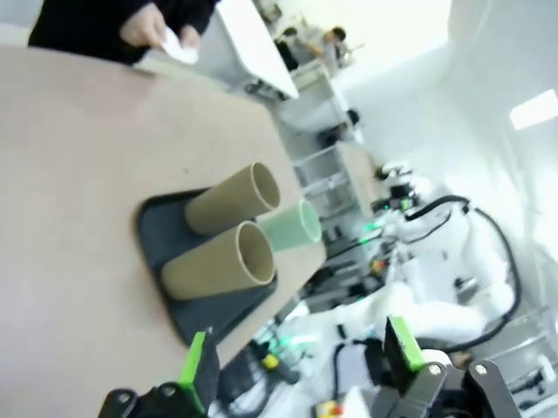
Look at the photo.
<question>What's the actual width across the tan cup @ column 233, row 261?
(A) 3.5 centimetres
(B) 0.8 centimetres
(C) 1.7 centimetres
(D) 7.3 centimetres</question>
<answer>D</answer>
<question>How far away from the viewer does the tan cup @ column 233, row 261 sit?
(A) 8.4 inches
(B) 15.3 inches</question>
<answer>B</answer>
